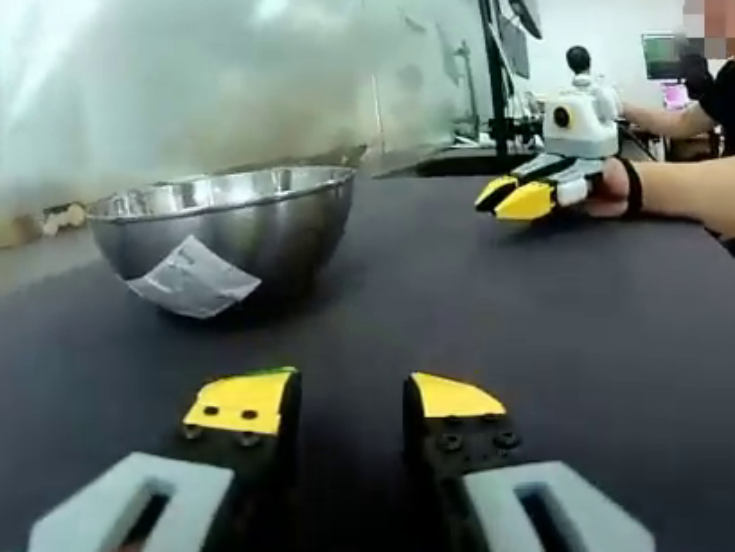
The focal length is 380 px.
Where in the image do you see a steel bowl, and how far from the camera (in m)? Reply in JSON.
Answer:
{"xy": [227, 227], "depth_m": 0.179}

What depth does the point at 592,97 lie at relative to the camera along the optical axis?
30.8cm

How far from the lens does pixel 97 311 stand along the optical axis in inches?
10.72

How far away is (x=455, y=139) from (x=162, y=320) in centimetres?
186.7

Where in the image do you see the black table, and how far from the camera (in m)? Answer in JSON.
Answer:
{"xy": [563, 319], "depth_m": 0.212}

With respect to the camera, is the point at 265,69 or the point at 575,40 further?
the point at 575,40

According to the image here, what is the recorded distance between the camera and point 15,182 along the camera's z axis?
0.33 metres

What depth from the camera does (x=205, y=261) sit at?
0.607ft

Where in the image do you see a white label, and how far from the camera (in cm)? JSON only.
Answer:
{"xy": [193, 281], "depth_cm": 19.2}

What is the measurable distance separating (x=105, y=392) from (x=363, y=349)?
0.15 m

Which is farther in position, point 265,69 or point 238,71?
point 265,69

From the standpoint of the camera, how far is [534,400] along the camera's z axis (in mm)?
153

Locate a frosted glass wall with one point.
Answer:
(114, 33)

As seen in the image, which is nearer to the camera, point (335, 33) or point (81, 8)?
point (81, 8)

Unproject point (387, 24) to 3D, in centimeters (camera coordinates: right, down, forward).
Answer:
(8.3, -87.4, 112.4)

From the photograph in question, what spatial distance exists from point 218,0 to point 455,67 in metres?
1.65

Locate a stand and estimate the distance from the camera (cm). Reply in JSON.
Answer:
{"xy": [487, 18], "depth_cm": 89.4}

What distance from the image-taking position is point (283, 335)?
234 mm

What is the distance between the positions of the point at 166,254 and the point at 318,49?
0.86 meters

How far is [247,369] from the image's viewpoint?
199mm

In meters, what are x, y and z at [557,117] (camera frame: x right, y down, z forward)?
(0.206, -0.158, 0.340)

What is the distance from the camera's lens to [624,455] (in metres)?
0.11
